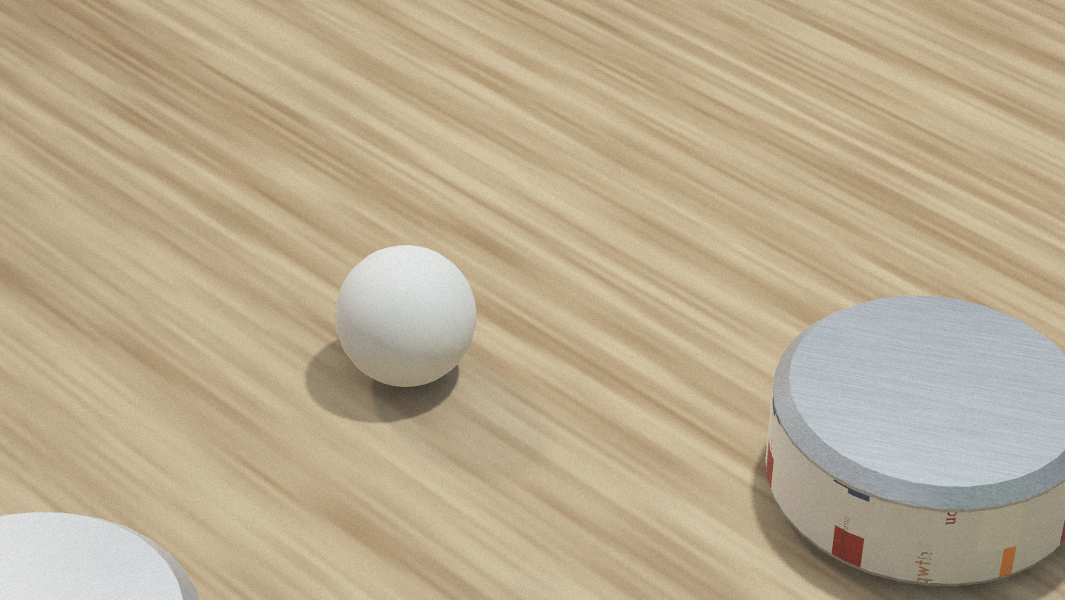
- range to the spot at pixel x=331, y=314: 69.1 centimeters.
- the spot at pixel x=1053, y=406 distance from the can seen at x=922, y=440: 3.8 centimeters.
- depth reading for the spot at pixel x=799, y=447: 60.0 centimeters.
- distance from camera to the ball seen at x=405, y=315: 63.9 centimeters.
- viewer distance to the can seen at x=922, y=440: 59.6 centimeters.
